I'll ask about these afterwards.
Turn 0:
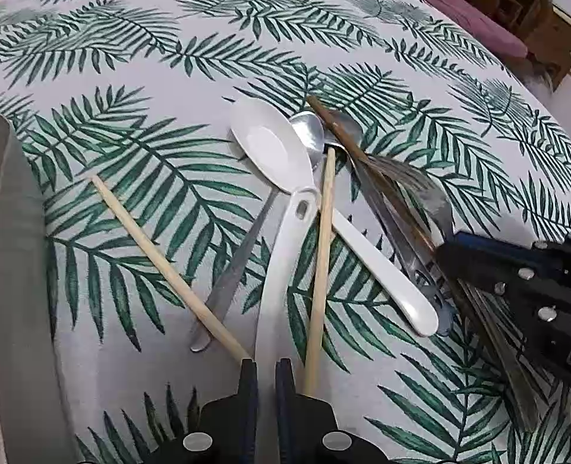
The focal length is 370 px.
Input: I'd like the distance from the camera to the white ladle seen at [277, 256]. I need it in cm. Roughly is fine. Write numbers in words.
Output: Seventeen centimetres
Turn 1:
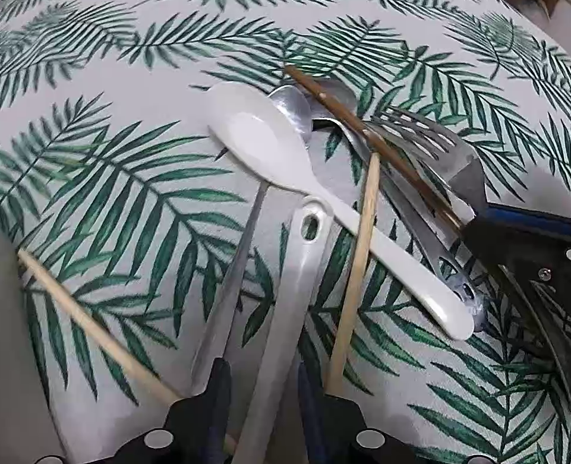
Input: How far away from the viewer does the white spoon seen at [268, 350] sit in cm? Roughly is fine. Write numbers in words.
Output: Thirteen centimetres
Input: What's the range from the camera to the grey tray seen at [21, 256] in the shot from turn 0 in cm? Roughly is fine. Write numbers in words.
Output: Eleven centimetres
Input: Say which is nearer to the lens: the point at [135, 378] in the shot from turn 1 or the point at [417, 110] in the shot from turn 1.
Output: The point at [135, 378] in the shot from turn 1
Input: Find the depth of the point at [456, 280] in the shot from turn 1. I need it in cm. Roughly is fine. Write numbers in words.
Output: Fifteen centimetres
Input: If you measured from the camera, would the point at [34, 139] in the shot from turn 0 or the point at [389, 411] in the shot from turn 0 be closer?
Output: The point at [389, 411] in the shot from turn 0
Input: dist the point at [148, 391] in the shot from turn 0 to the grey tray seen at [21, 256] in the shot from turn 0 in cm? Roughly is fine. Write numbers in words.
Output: Seven centimetres
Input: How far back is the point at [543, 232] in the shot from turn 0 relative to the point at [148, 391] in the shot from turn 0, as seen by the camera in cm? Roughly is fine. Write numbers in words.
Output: Ten centimetres
